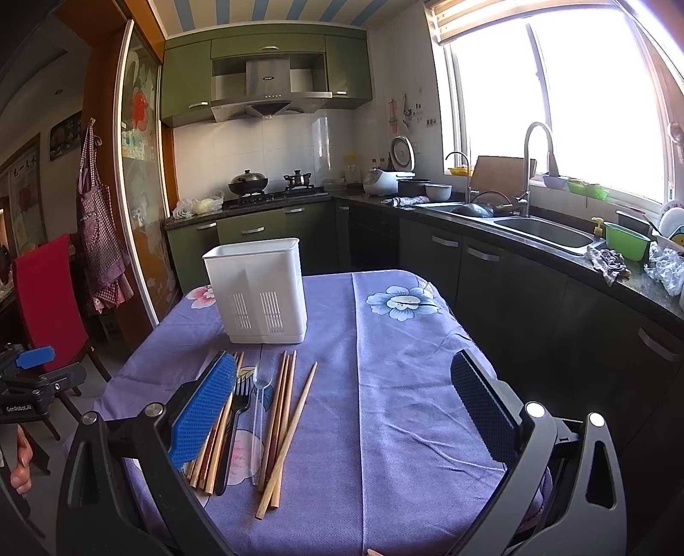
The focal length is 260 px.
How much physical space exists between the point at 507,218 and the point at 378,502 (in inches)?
41.28

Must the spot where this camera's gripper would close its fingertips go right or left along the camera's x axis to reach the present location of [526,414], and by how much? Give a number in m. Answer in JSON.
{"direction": "right", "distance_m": 0.057}

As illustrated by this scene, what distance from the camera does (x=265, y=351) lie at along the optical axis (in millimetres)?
397

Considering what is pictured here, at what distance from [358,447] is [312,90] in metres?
2.653

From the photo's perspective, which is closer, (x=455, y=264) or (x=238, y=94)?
(x=455, y=264)

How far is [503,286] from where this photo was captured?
669 mm

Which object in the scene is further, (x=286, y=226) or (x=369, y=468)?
(x=286, y=226)

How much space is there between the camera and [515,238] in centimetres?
61.3

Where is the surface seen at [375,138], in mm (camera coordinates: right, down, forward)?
(317, -1277, 2076)

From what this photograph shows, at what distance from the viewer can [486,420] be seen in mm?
73

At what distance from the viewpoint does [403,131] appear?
176.1 cm

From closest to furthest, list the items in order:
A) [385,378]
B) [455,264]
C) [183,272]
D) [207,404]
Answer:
[207,404] → [385,378] → [455,264] → [183,272]

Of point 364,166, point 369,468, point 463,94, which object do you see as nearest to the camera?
point 369,468

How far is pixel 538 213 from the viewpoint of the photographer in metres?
0.930

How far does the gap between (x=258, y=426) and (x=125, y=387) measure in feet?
0.846

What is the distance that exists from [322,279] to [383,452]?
0.466 meters

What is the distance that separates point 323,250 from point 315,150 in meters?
1.037

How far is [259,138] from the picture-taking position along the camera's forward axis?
2.045m

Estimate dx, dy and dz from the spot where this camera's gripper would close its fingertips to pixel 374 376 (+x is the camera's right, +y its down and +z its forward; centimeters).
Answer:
(4.5, 8.8, 20.4)

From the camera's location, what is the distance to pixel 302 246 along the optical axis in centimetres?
196.3

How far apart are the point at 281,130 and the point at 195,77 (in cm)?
97.1

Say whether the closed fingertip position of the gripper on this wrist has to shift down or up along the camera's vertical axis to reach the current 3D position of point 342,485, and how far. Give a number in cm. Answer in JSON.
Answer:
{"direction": "down", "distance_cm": 15.5}

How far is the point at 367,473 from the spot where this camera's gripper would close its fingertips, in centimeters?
16.6

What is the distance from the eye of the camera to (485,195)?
113.7cm

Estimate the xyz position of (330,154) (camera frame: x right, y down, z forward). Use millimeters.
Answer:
(-87, -1237, 2333)

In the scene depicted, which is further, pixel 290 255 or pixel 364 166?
pixel 364 166

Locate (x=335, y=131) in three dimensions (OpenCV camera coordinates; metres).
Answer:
(-0.038, -1.462, 2.266)
